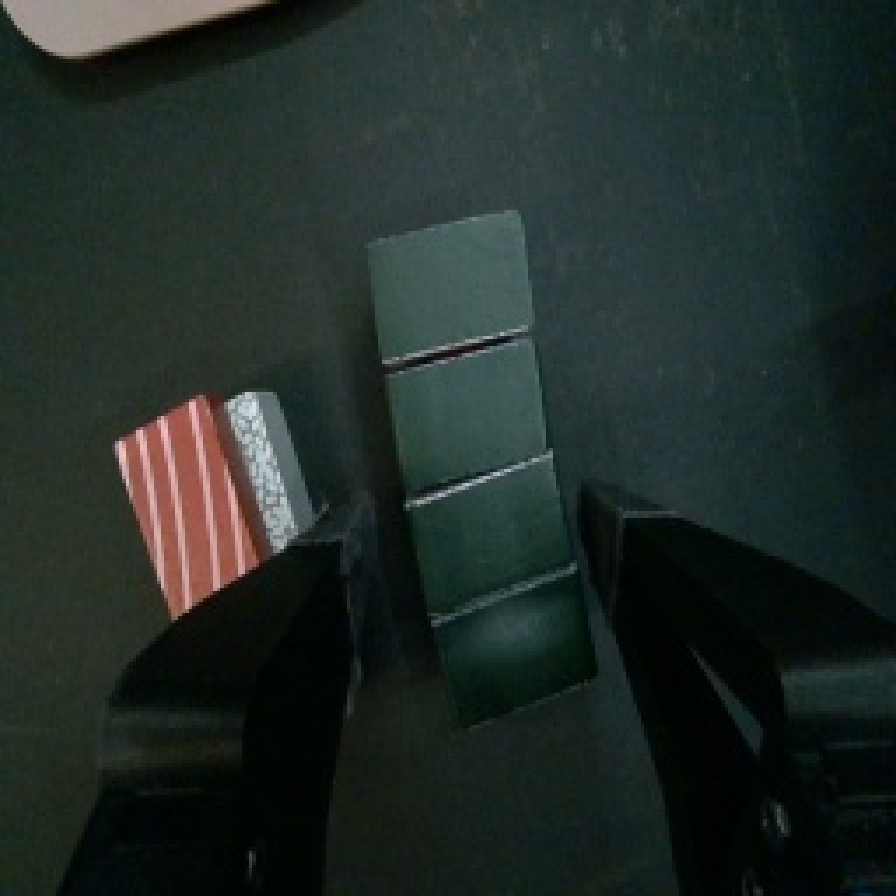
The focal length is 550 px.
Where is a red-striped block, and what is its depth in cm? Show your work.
Location: (197, 530)
Edge pixels: (141, 527), (237, 484)
Size in the image = √((237 - 141)² + (527 - 484)²) = 105 px
Real size ≈ 2.2 cm
Depth = focal length · real size / size in the image = 550 · 2.2 / 105 = 11.5 cm
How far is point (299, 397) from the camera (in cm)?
14.0
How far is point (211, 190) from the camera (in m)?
0.137
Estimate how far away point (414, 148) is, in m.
0.141
